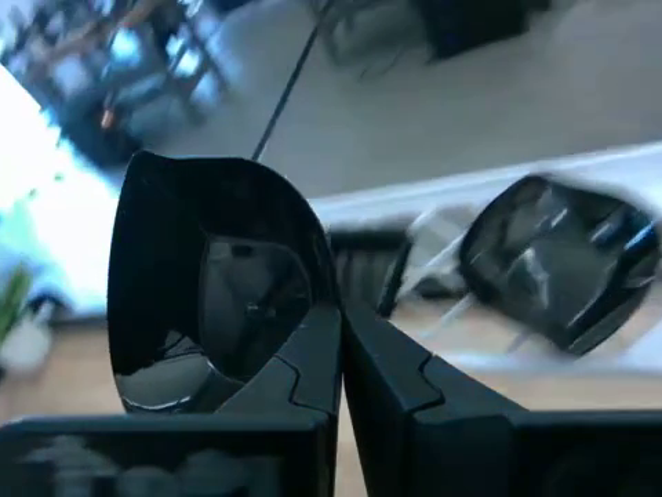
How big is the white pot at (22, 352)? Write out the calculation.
Actual size: about 8.1 cm
Opposite edges: (9, 372), (42, 322)
Apparent size = sqrt((42 - 9)^2 + (372 - 322)^2) = 60 px
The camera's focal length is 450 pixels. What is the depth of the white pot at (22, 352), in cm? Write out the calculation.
Depth = focal length * actual size / apparent size = 450 * 8.1 / 60 = 60.8 cm
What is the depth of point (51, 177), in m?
3.485
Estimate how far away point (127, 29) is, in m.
3.430
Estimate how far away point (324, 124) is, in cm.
255.8
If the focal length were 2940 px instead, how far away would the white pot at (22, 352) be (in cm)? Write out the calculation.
Depth = focal length * actual size / apparent size = 2940 * 8.1 / 60 = 396.9 cm
